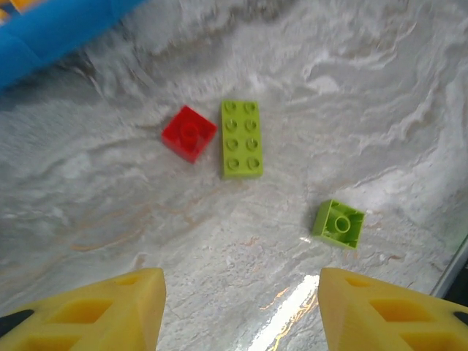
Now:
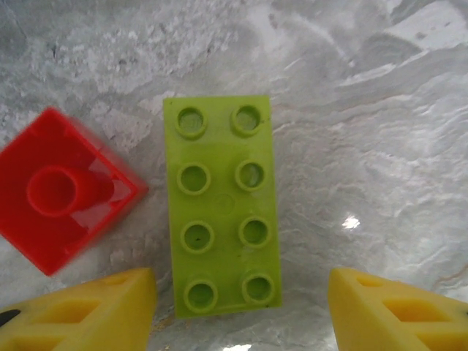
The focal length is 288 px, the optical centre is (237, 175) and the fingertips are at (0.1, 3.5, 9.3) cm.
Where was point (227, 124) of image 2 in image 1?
[243, 108]
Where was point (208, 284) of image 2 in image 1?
[237, 159]
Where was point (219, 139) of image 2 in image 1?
[240, 113]
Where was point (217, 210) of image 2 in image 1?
[240, 135]
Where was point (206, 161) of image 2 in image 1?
[236, 119]
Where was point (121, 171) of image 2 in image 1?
[208, 123]
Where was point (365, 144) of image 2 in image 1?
[297, 127]
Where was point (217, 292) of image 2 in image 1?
[240, 163]
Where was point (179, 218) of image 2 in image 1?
[227, 137]
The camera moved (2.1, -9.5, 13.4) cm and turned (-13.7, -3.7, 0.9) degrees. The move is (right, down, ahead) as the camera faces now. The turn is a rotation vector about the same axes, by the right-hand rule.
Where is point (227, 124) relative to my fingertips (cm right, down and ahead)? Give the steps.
Same point in image 1: (243, 108)
Lens distortion: small
Without the rotation = (243, 108) rotated by (13.7, 3.7, -0.9) degrees = (261, 29)
Shift in y = 29 − 124 = -95 px
Pixels from centre = 29 − 175 = -146 px
Depth = (focal length × move down − pixels from centre × move ahead) / shift = (288 × (-9.5) − (-146) × 13.4) / (-95) = (-2736 − (-1956.4)) / (-95) = -779.6 / (-95) = 8.2 cm
Right of the camera = (x − centre x) × depth / focal length = (227 − 237) × 8.2 / 288 = -0.3 cm
Down from the camera = (y − centre y) × depth / focal length = (124 − 175) × 8.2 / 288 = -1.5 cm
From the fingertips = (right, down, depth) − fingertips = (-0.3, -1.5, 8.2) − (0.1, 3.5, 9.3) = (-0.4, -5.0, -1.1) cm
Between the fingers? no
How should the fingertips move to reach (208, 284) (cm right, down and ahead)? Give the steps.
Same point in image 1: (237, 159)
Lens distortion: small
Without the rotation = (237, 159) rotated by (13.7, 3.7, -0.9) degrees = (255, 87)
Shift in y = 87 − 284 = -197 px
Pixels from centre = 87 − 175 = -88 px
Depth = (focal length × move down − pixels from centre × move ahead) / shift = (288 × (-9.5) − (-88) × 13.4) / (-197) = (-2736 − (-1179.2)) / (-197) = -1556.8 / (-197) = 7.9 cm
Right of the camera = (x − centre x) × depth / focal length = (208 − 237) × 7.9 / 288 = -0.8 cm
Down from the camera = (y − centre y) × depth / focal length = (284 − 175) × 7.9 / 288 = 3.0 cm
From the fingertips = (right, down, depth) − fingertips = (-0.8, 3.0, 7.9) − (0.1, 3.5, 9.3) = (-0.9, -0.5, -1.4) cm
Between the fingers? maybe
